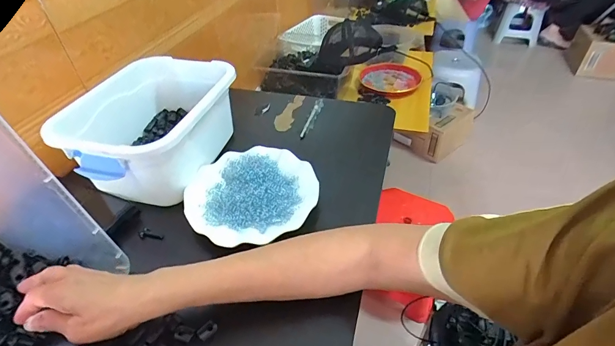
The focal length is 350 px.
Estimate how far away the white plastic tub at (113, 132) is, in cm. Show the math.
Opposite edges: (40, 131), (233, 131)
Actual span ≈ 30.3 cm
Span in pixels = 233 − 40 = 193 px
Distance = focal length × actual span ÷ span in pixels = 350 × 30.3 ÷ 193 = 54.9 cm
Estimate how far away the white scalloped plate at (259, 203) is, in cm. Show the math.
Opposite edges: (183, 196), (318, 196)
Actual span ≈ 19.4 cm
Span in pixels = 318 − 183 = 135 px
Distance = focal length × actual span ÷ span in pixels = 350 × 19.4 ÷ 135 = 50.3 cm
